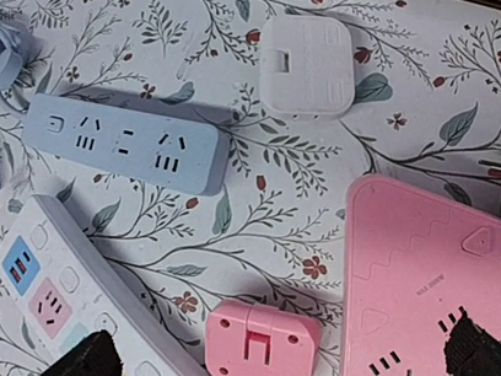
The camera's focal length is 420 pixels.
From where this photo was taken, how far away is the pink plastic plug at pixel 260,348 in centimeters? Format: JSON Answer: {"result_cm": 21.6}
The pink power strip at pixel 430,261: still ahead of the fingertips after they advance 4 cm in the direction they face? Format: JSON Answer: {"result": true}
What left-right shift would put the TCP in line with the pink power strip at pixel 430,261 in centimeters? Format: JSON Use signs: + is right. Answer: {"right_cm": 7.4}
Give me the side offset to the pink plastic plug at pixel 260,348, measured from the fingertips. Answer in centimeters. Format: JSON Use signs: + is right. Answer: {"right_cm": -1.1}
